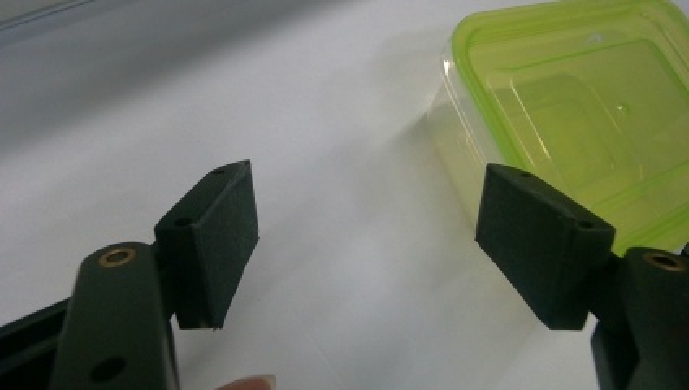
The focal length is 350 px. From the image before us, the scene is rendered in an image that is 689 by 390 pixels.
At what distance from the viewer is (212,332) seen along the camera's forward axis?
12.3 centimetres

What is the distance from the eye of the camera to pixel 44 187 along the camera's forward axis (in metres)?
0.124

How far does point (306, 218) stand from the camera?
14.6cm

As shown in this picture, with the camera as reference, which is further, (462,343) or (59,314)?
(462,343)

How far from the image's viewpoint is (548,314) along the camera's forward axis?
0.084 metres

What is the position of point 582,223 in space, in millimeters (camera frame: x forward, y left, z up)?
(77, -52, -6)

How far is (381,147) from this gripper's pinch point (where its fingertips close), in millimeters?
62

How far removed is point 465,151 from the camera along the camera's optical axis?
178 millimetres

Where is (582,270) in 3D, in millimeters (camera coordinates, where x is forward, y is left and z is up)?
(79, -54, -17)

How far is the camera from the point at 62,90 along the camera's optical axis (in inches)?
5.35

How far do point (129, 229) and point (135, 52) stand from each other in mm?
77

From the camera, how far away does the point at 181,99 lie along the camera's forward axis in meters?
0.147

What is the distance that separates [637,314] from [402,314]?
91mm

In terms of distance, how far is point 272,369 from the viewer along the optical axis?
12.4 cm

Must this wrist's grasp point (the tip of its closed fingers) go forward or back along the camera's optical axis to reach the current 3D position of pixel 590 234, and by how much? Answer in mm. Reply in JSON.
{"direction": "back", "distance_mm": 33}

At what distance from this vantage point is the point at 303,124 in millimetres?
159

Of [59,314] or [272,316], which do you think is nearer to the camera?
[59,314]

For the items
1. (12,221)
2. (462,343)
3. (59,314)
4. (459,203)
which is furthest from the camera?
(459,203)

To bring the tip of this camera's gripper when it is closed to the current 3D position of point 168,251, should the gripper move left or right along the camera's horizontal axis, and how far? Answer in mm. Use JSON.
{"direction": "left", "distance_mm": 40}

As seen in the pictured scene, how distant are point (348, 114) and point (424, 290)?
8.6 centimetres

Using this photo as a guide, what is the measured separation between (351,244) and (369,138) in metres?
0.051

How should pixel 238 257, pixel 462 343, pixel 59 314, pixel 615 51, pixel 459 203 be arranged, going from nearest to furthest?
pixel 59 314, pixel 238 257, pixel 462 343, pixel 459 203, pixel 615 51

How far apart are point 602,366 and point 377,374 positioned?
83 mm

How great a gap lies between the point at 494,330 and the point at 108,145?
0.175 metres

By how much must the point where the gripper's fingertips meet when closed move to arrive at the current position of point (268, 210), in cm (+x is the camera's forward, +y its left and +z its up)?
(3.5, 3.5, -1.1)

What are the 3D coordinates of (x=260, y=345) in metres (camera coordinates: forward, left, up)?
(0.126, 0.030, -0.054)

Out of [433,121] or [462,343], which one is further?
[433,121]
